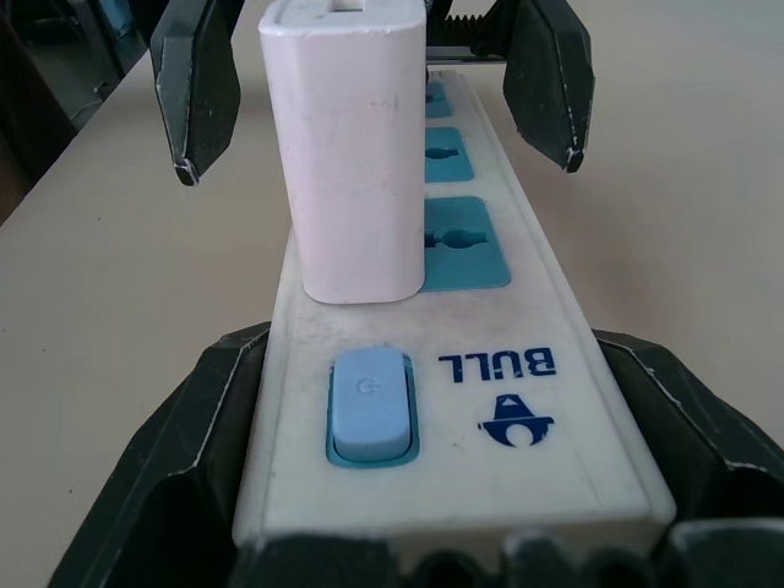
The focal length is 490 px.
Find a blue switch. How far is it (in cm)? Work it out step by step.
Pixel: (369, 402)
Edges: (370, 348), (370, 461)
Size in the image = 461 - 348 = 113 px
True size ~ 1.7 cm
Distance = focal length * true size / size in the image = 490 * 1.7 / 113 = 7.4 cm
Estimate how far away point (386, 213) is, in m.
0.08
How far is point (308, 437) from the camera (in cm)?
6.8
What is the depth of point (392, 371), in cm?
7.2
